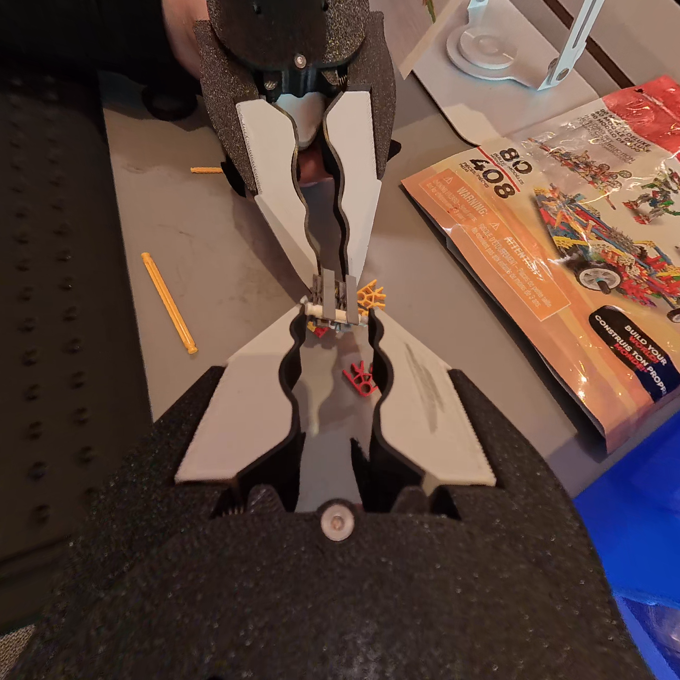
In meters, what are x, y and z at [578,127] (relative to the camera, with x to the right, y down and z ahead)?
(0.233, -0.207, 0.278)

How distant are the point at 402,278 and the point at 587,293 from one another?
0.14 m

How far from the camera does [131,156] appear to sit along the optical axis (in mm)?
240

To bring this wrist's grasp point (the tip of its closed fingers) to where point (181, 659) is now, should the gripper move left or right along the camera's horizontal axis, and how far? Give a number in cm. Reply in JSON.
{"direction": "left", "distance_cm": 2.1}

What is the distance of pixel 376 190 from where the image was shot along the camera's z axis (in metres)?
0.16

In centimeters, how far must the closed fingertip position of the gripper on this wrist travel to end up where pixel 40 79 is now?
32.4

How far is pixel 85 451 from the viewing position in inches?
6.11

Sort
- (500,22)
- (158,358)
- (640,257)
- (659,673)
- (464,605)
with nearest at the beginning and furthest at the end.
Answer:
(464,605), (659,673), (158,358), (640,257), (500,22)

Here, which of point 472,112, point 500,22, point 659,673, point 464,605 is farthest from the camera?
point 500,22

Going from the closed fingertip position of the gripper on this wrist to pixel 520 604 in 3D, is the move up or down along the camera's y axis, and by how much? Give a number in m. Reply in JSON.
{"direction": "down", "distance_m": 0.054}

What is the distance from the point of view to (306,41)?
5.19 inches

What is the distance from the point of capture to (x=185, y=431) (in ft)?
0.24

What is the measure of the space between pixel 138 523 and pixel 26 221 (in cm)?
25.0

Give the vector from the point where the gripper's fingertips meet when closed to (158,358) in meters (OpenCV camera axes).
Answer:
(-0.122, 0.027, 0.039)

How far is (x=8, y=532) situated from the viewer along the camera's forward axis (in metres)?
0.14

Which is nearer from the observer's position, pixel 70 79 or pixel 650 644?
pixel 650 644

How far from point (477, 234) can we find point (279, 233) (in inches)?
6.12

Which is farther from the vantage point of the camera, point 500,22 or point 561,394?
point 500,22

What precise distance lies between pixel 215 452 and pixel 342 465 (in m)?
0.13

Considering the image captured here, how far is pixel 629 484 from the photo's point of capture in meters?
0.16

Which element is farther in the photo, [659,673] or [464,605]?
[659,673]

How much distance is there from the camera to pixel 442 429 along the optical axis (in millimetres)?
74

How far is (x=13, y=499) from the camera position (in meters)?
0.15

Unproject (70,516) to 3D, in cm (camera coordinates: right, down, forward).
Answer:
(-13.8, 9.0, 14.6)

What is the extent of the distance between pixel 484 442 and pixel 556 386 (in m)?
0.18

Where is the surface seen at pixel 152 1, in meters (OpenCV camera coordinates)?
(-0.122, -0.221, 0.186)

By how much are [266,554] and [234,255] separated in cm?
21.0
